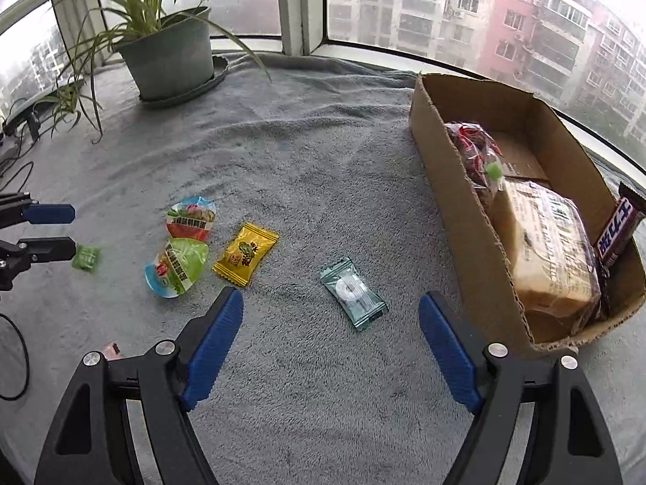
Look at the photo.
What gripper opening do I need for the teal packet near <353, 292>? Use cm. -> approximately 2.1 centimetres
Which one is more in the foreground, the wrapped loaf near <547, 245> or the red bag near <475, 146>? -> the wrapped loaf
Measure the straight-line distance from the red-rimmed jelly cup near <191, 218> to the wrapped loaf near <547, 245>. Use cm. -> approximately 25.4 centimetres
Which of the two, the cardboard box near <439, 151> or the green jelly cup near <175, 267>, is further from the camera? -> the cardboard box
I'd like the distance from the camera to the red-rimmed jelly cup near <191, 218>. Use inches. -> approximately 7.5 inches
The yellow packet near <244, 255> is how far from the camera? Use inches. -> approximately 7.2 inches
